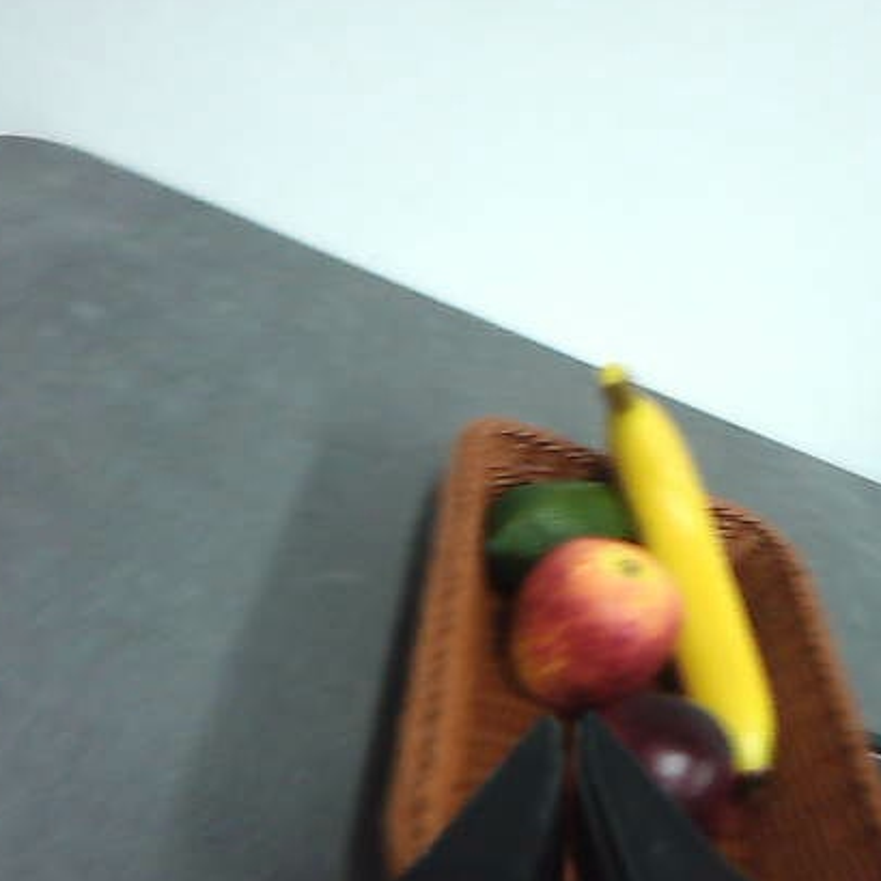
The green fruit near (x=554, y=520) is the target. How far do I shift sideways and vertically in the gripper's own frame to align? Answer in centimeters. Left by 0.8cm, then down by 8.9cm.
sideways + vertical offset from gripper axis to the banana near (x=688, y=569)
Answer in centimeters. Right by 5.4cm, then down by 11.5cm.
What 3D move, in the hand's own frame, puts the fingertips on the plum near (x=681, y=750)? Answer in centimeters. Right by 3.8cm, then down by 12.7cm, then forward by 18.4cm.
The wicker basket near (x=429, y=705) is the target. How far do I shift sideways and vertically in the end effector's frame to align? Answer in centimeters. Left by 4.6cm, then down by 9.7cm.
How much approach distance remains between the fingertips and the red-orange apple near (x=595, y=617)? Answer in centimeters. 24.0cm.
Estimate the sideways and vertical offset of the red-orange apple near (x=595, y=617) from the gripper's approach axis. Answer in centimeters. Right by 0.9cm, then down by 10.3cm.
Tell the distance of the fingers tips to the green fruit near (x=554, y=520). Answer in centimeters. 32.1cm.
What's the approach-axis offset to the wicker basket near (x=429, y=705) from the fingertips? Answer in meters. 0.166m.
